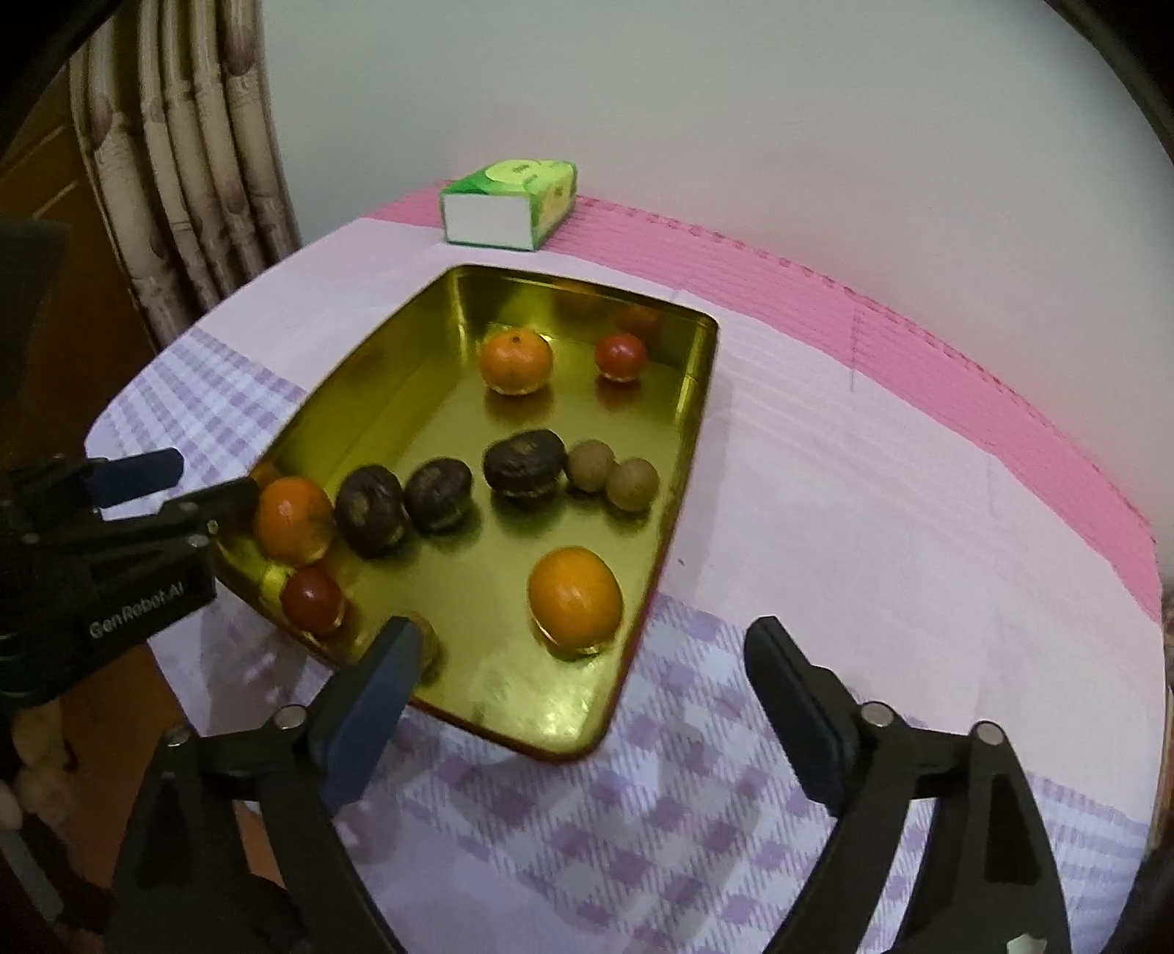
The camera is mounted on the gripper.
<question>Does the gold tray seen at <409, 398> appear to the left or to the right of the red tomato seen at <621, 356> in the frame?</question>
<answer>left</answer>
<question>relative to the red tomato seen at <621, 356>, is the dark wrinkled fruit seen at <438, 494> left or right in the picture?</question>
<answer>left</answer>
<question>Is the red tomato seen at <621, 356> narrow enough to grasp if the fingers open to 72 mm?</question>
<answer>yes</answer>
